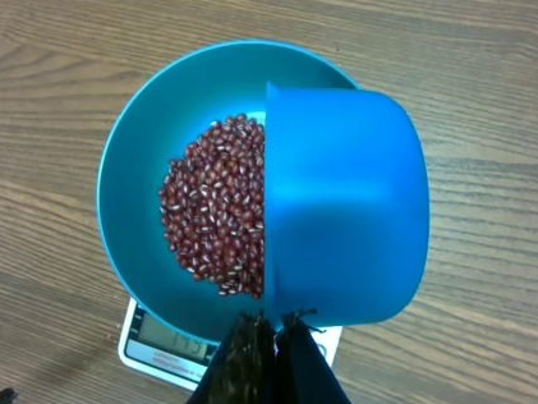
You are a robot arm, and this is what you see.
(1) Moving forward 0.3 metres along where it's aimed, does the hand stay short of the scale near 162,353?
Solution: no
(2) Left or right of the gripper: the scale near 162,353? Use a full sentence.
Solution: The side of the gripper that the scale near 162,353 is on is the left.
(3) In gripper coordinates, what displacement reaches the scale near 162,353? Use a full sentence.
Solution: It's 0.086 metres to the left, 0.165 metres down and 0.150 metres forward in the gripper's frame.
